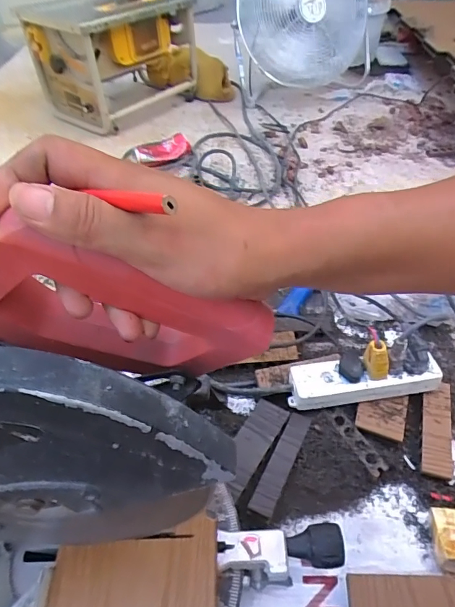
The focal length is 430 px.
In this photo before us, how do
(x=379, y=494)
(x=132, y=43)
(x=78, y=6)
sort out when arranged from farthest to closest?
1. (x=132, y=43)
2. (x=78, y=6)
3. (x=379, y=494)

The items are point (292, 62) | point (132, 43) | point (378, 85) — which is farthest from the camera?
point (378, 85)

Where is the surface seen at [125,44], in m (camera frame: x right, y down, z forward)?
(-0.256, -0.650, 1.092)

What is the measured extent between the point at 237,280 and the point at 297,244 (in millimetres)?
37

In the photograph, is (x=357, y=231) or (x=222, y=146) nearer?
(x=357, y=231)

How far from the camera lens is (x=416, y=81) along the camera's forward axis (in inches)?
55.04

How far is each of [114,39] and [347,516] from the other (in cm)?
113.6

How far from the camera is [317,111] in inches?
49.74

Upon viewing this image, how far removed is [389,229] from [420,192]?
4.9 cm

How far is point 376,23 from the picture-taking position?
143.2 cm

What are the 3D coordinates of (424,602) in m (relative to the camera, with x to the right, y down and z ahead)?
(0.181, 0.274, 0.388)

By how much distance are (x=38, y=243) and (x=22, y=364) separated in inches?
2.27

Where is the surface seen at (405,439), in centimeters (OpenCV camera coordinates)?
(23.5, 17.9, 55.7)

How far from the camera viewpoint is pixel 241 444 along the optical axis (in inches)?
20.84

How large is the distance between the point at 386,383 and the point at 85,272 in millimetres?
446

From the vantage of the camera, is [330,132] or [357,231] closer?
[357,231]

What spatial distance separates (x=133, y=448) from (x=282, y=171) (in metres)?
0.91

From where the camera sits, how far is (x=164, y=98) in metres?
1.26

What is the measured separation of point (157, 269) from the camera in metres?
0.21

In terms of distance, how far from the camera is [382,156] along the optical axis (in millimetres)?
1086

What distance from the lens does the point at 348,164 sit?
105.7 cm

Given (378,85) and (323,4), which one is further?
(378,85)

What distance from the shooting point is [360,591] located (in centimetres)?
40.1
